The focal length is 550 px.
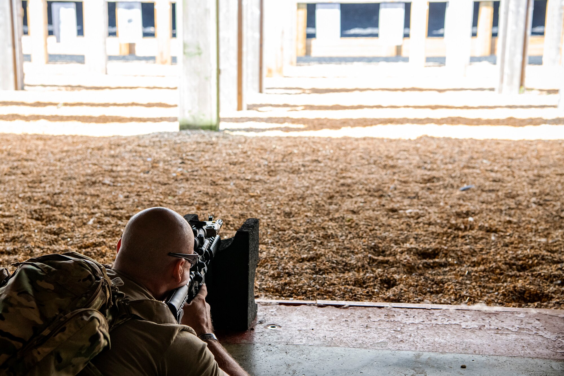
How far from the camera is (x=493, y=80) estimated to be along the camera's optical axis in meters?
16.7

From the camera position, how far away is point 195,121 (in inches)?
295

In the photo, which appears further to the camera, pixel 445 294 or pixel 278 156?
pixel 278 156

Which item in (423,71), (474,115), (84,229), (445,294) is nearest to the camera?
(445,294)

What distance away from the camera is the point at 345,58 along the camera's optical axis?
2675 cm

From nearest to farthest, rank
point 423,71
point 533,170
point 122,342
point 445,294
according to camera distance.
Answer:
point 122,342 → point 445,294 → point 533,170 → point 423,71

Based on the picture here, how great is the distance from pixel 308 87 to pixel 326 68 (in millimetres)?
7370

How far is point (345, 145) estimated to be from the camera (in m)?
6.81

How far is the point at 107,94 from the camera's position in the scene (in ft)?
39.2

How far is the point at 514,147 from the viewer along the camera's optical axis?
265 inches

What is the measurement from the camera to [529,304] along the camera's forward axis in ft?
9.14

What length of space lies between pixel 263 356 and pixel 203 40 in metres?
5.56

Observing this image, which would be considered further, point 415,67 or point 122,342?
point 415,67

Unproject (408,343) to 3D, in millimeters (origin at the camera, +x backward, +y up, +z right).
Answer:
(-2217, -630, 510)

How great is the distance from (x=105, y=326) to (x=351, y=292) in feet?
6.33

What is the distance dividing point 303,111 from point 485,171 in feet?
16.6

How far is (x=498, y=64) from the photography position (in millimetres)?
12992

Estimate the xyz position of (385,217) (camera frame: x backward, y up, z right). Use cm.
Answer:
(-411, -22, 77)

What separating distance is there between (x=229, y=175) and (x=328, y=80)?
1265 cm

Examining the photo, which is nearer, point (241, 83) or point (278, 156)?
point (278, 156)

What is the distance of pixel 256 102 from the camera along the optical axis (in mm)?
11430

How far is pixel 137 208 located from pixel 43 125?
454 cm

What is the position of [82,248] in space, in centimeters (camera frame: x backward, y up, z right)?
(-342, -38, -124)
